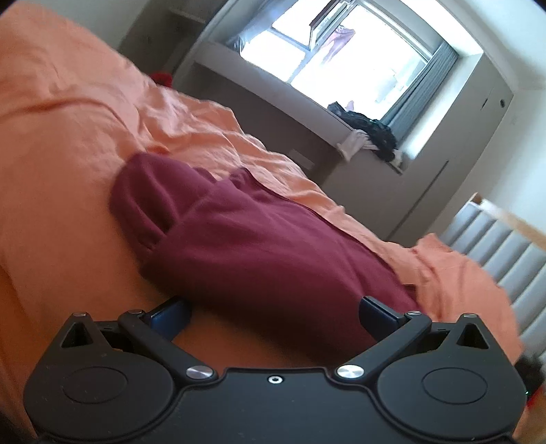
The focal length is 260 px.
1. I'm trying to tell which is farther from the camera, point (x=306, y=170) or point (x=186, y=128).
point (x=306, y=170)
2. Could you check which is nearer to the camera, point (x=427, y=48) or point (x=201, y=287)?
point (x=201, y=287)
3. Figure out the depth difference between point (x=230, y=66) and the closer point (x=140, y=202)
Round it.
153 cm
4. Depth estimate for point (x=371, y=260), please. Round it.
35 cm
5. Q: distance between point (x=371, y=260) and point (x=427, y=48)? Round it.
292 cm
